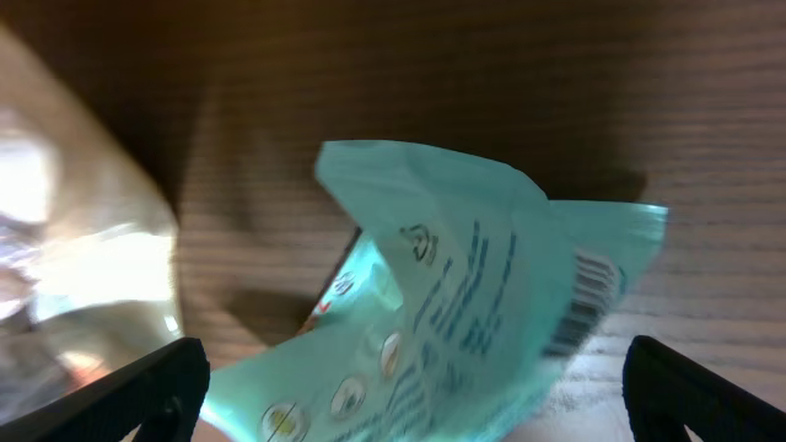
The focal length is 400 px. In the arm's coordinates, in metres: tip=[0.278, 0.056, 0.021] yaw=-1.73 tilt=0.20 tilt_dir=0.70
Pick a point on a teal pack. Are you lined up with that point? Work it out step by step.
Teal pack: pixel (486, 271)
Spot straight below the gripper: (391, 363)
Gap right in the picture ≈ 0.020 m
Gap up in the picture ≈ 0.029 m
Picture right, in the arm's axes = (cos(yaw), sin(yaw)) = (cos(-1.73), sin(-1.73)) = (-0.159, -0.987)
Picture up, in the arm's axes = (-sin(yaw), cos(yaw)) = (0.987, -0.159)
Move = gap right × picture right + gap up × picture up = 0.020 × (-0.159, -0.987) + 0.029 × (0.987, -0.159) = (0.025, -0.024) m
Goal = tip + move = (0.278, 0.056) + (0.025, -0.024) = (0.303, 0.032) m
Length of the move = √(0.025² + (-0.024)²) = 0.035 m
Lined up (within 0.02 m)? 0.035 ≥ 0.02, so no
